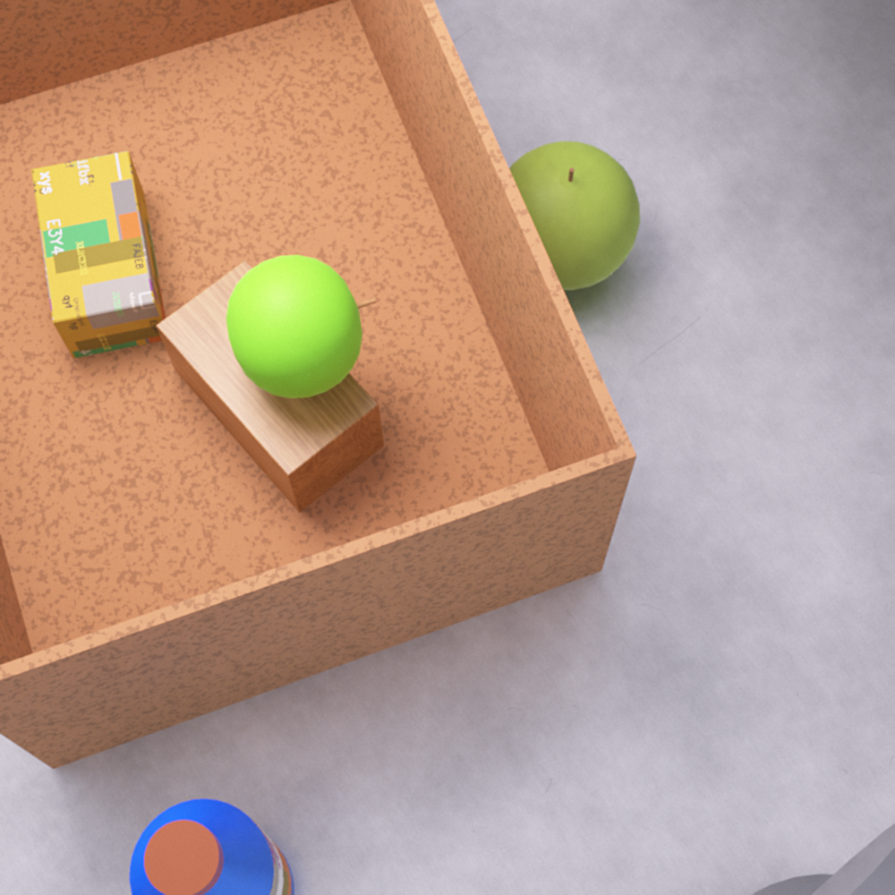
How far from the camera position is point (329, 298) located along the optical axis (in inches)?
28.46

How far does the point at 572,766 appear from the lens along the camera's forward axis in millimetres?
765

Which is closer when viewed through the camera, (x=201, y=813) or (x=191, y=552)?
(x=201, y=813)

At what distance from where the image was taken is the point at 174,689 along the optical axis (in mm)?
715

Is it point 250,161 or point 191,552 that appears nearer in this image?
point 191,552

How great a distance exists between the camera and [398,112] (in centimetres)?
90.1

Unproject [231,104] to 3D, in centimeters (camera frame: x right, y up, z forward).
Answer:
(-13.0, 20.6, 90.7)

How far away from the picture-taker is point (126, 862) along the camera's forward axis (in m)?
0.749

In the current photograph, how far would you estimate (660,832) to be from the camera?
753 millimetres

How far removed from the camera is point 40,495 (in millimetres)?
817

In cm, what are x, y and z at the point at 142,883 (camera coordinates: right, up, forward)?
(-12.7, -18.2, 63.2)

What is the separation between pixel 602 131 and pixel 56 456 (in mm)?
369

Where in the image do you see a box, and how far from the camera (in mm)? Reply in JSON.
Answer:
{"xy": [98, 254], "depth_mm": 817}

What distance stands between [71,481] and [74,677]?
0.653 feet

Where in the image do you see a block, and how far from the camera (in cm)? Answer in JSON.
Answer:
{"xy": [263, 420], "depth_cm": 76.9}

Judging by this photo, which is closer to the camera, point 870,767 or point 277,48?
point 870,767

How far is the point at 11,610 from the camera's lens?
76.7cm

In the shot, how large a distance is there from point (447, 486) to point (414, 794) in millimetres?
164

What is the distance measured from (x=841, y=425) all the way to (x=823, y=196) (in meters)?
0.145
